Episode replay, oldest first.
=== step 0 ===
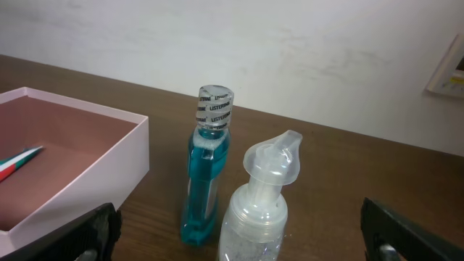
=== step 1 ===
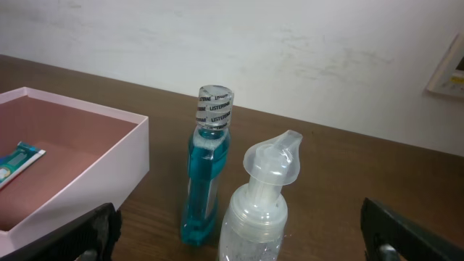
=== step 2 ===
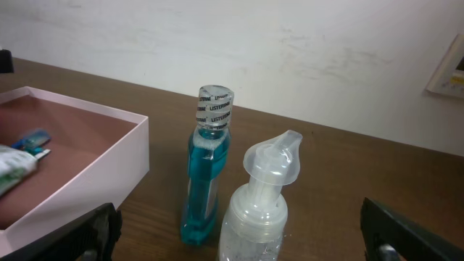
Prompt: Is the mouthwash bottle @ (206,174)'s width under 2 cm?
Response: No.

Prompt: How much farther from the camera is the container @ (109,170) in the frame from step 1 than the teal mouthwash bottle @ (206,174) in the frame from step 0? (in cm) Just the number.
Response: 3.8

